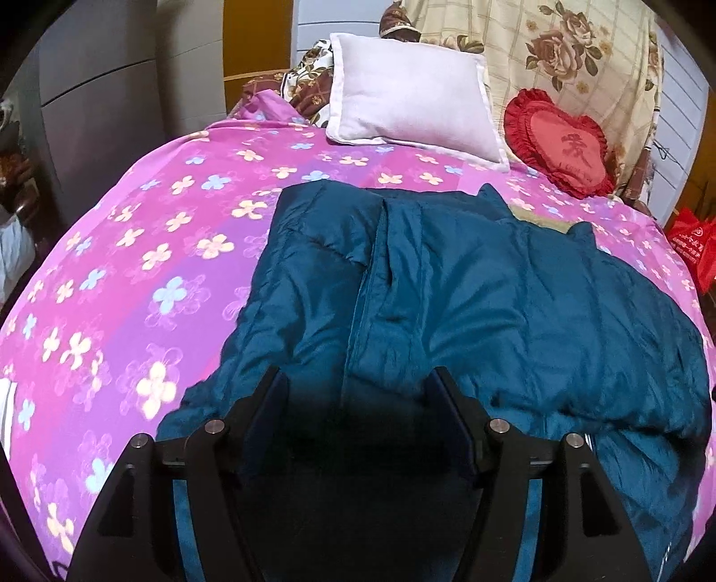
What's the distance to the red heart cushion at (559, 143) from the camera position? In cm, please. 55.1 cm, roughly.
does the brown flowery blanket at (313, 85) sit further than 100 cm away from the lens Nope.
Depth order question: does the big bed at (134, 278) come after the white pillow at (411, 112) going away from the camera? Nope.
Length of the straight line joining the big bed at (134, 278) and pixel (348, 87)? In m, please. Close to 0.537 m.
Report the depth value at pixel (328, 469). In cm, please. Roughly 10.2 cm.
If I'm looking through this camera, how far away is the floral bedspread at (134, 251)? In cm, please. Maybe 23.5 cm.
